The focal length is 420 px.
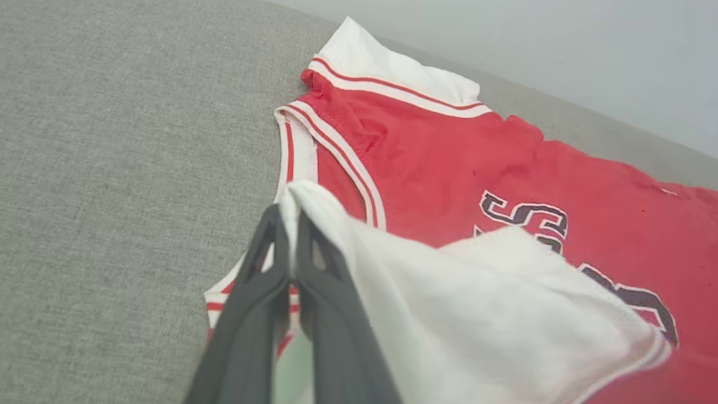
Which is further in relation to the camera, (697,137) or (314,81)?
(697,137)

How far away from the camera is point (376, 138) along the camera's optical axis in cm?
28.9

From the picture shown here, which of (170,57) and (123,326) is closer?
(123,326)

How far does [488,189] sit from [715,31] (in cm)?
59.5

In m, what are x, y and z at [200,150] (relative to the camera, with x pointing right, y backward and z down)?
(-0.095, -0.240, -0.031)

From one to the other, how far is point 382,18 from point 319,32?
0.795 feet

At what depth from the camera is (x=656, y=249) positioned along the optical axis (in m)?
0.354

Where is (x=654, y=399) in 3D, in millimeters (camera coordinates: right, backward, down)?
(174, -262, 117)

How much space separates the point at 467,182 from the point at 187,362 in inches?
8.25

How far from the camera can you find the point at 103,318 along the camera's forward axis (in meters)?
0.170

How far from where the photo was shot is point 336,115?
289mm

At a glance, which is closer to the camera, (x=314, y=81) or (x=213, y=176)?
(x=213, y=176)

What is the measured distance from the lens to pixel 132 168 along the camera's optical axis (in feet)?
0.707

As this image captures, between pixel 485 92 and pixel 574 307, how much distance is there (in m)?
0.321

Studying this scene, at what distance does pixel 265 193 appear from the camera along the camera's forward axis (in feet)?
0.787

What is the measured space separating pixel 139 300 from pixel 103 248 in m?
0.032

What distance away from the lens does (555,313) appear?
0.145m

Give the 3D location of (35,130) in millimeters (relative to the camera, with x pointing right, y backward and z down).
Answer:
(-178, -207, -39)

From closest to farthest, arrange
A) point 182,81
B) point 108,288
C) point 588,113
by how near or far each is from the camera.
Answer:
1. point 108,288
2. point 182,81
3. point 588,113

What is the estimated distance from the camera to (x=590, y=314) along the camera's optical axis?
14.8cm

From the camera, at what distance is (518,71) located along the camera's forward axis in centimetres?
67.7

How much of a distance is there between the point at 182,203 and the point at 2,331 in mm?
96

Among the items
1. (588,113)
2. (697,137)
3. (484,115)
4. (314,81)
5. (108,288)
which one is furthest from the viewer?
(697,137)
